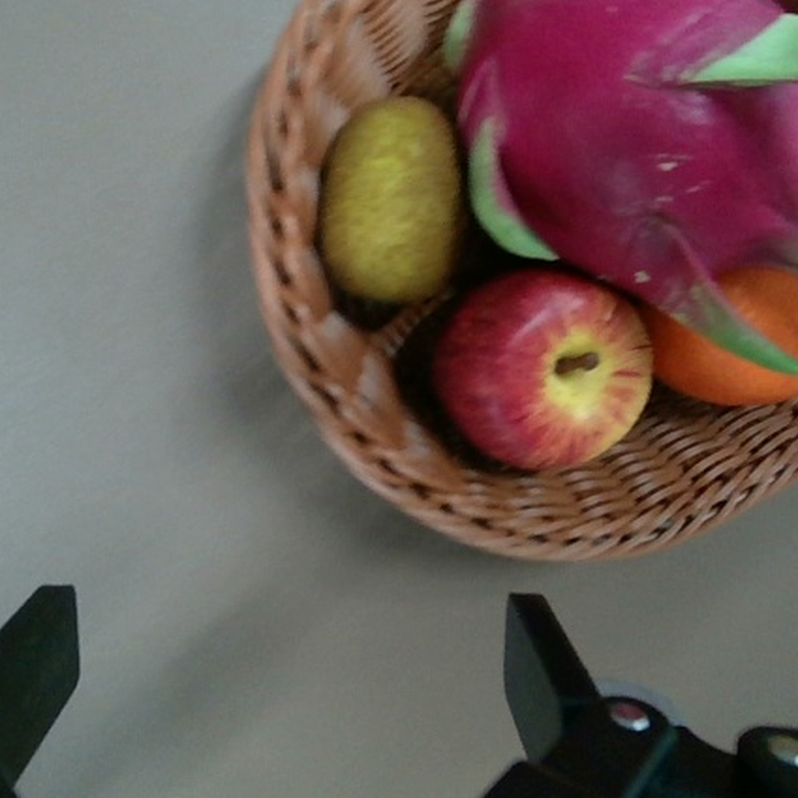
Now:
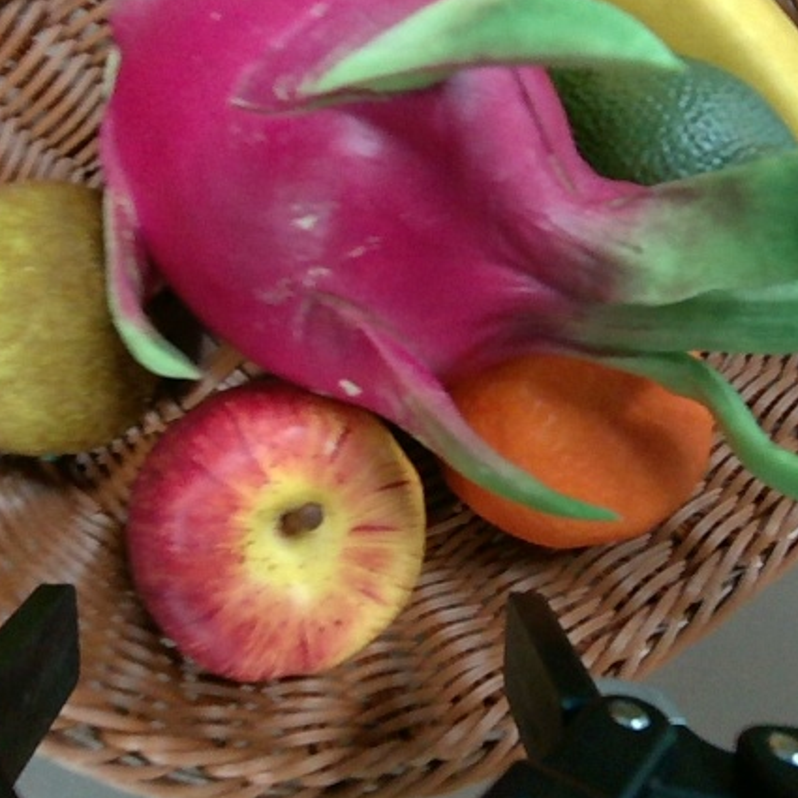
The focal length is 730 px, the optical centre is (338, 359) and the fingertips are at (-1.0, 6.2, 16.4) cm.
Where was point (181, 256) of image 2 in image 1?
[544, 175]
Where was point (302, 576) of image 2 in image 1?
[576, 400]
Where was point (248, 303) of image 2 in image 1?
[600, 213]
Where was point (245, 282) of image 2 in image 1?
[604, 199]
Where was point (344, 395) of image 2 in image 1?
[629, 282]
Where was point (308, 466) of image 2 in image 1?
[593, 327]
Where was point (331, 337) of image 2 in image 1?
[649, 242]
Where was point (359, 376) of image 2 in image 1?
[655, 270]
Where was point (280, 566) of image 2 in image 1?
[562, 392]
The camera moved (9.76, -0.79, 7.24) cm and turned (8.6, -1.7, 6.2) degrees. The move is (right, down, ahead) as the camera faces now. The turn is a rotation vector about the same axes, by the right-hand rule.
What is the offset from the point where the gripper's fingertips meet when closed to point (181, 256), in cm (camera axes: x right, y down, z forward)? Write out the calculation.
Match in image 1: (544, 175)
Lens distortion: small
With the camera's turn undone = (544, 175) rotated by (-8.6, 1.7, -6.2) degrees = (547, 265)
Parallax in x = 547 − 181 = 366 px
Pixels from centre = 547 − 338 = 209 px
Depth = (focal length × move right − pixels from centre × move ahead) / parallax = (730 × 9.76 − 209 × 7.24) / 366 = (7124.8 − 1513.16) / 366 = 5611.64 / 366 = 15.3 cm
Right of the camera = (x − centre x) × depth / focal length = (181 − 338) × 15.3 / 730 = -3.3 cm
Down from the camera = (y − centre y) × depth / focal length = (256 − 359) × 15.3 / 730 = -2.2 cm
Offset = (right, down, depth) − fingertips = (-3.3, -2.2, 15.3) − (-1.0, 6.2, 16.4) = (-2.3, -8.4, -1.1) cm
Would the fingertips close on that exact spot? no
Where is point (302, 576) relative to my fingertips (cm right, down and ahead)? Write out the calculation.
Match in image 1: (576, 400)
Lens distortion: small
With the camera's turn undone = (576, 400) rotated by (-8.6, 1.7, -6.2) degrees = (614, 484)
Parallax in x = 614 − 302 = 312 px
Pixels from centre = 614 − 338 = 276 px
Depth = (focal length × move right − pixels from centre × move ahead) / parallax = (730 × 9.76 − 276 × 7.24) / 312 = (7124.8 − 1998.24) / 312 = 5126.56 / 312 = 16.4 cm
Right of the camera = (x − centre x) × depth / focal length = (302 − 338) × 16.4 / 730 = -0.8 cm
Down from the camera = (y − centre y) × depth / focal length = (576 − 359) × 16.4 / 730 = 4.9 cm
Offset = (right, down, depth) − fingertips = (-0.8, 4.9, 16.4) − (-1.0, 6.2, 16.4) = (0.2, -1.3, 0.0) cm
Would the fingertips close on that exact spot? maybe
